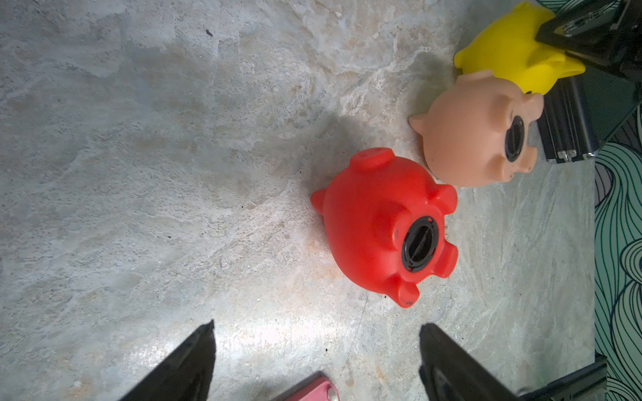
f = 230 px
**Question:** vertical gripper-frame offset to the red pig? A rough figure will do. Tell me briefly.
**Answer:** 4mm up.

**Question:** is the gripper right of the red pig
(yes/no)
**Answer:** No.

**Question:** How far ahead of the fingertips is the red pig, measured along the gripper's pointing direction? A rough figure will do. Tell me briefly.
**Answer:** About 76mm.

